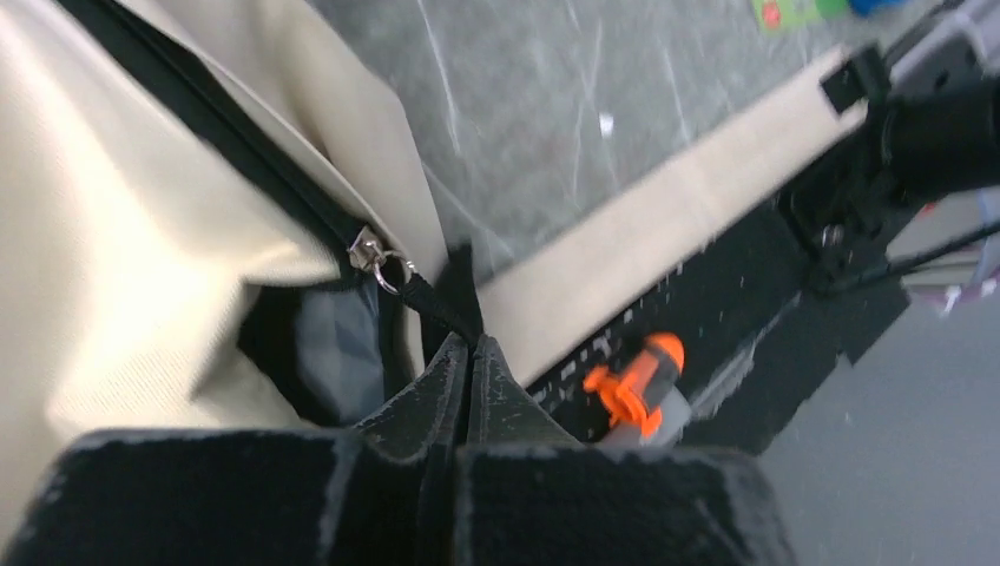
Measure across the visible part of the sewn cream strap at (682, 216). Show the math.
Actual span ~ 4.9 cm
Edges: (649, 174), (704, 244)
Apparent span = sqrt((704 - 649)**2 + (244 - 174)**2) = 89 px
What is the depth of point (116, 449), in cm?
3.3
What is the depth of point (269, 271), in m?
0.166
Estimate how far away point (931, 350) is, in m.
0.329
